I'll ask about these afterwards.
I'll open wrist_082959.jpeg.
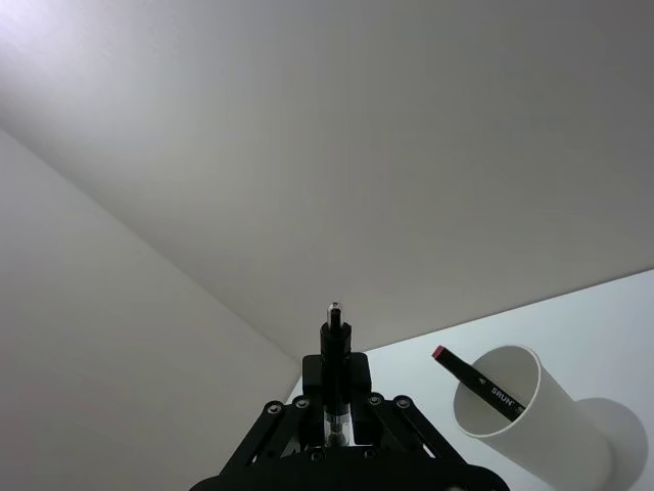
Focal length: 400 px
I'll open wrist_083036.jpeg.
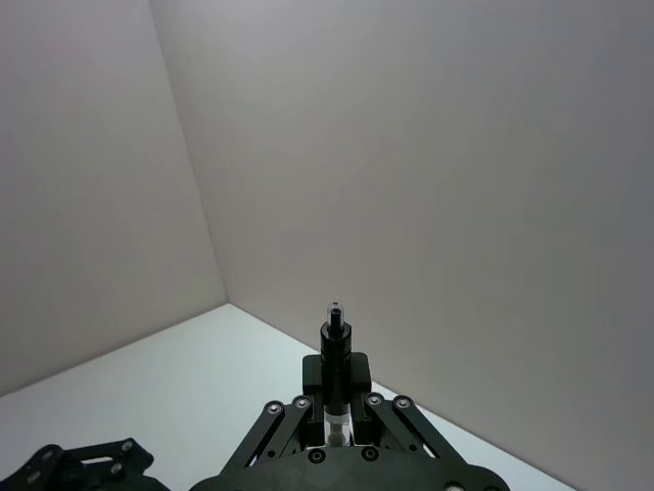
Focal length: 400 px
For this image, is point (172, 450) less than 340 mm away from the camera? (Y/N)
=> N
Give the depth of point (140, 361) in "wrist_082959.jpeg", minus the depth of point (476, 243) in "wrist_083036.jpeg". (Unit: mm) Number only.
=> 471
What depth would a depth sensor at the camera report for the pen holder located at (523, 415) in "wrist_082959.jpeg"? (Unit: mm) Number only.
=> 291
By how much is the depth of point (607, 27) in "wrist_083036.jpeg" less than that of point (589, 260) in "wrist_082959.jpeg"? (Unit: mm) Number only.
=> 197
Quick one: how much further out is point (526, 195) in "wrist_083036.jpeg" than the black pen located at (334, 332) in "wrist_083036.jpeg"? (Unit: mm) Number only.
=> 211
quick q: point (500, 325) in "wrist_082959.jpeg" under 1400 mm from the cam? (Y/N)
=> Y
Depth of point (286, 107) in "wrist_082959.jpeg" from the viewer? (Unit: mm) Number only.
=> 517
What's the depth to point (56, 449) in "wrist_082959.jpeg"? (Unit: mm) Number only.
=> 758
